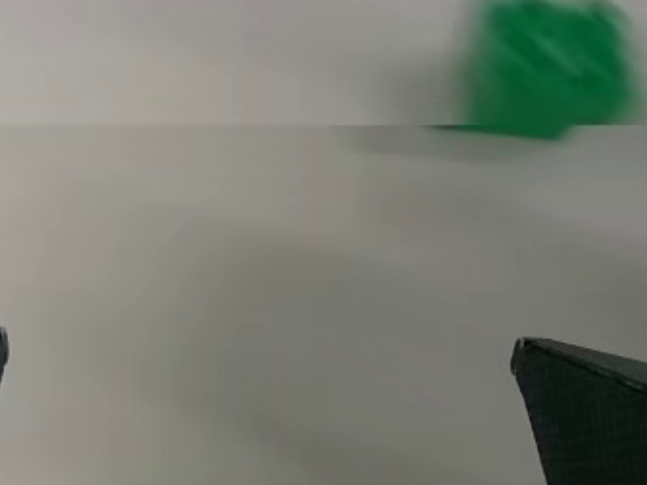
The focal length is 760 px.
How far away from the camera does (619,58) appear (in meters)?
0.20

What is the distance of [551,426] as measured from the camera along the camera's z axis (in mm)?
97

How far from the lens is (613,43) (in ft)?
0.66

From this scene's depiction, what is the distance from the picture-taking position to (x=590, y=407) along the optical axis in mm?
88

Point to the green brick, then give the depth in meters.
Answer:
(545, 62), 0.198 meters

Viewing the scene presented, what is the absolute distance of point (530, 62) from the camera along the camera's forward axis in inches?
7.84

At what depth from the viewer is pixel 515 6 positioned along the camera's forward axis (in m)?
0.20

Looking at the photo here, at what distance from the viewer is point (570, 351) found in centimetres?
9.7

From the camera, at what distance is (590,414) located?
87 millimetres
